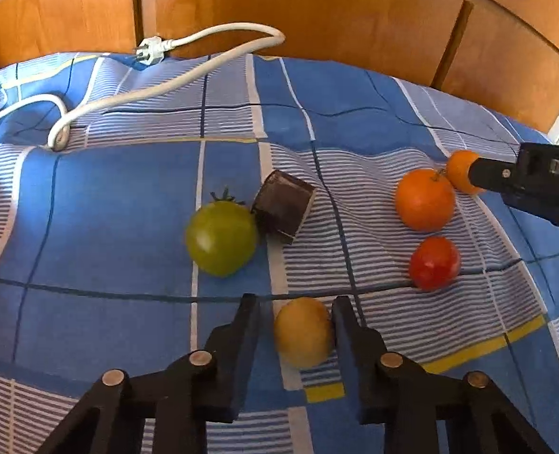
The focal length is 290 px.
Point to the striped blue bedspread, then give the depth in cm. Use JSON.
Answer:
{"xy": [116, 190], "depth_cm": 14.8}

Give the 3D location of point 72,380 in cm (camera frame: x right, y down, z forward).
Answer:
(-9.0, 6.6, 8.9)

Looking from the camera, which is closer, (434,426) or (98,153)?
(434,426)

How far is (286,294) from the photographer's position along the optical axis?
0.133m

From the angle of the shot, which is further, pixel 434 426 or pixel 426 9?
pixel 426 9

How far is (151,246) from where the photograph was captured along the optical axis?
0.136 metres

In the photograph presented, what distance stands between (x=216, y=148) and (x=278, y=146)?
1.64 inches

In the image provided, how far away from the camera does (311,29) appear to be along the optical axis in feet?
0.897

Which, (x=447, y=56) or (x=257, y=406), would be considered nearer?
(x=257, y=406)

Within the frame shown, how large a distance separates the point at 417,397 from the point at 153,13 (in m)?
0.367

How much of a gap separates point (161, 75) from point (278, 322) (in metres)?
0.240

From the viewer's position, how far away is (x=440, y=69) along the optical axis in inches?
12.64

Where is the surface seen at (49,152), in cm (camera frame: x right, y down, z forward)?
(-15.2, -4.8, 14.3)

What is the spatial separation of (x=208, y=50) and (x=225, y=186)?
200 mm

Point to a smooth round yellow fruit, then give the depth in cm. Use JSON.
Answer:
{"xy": [303, 331], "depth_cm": 10.5}

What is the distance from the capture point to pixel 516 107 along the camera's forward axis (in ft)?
1.201

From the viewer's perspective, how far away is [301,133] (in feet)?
0.666

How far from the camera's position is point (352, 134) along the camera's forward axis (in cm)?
21.3

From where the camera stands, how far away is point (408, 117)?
0.812 feet
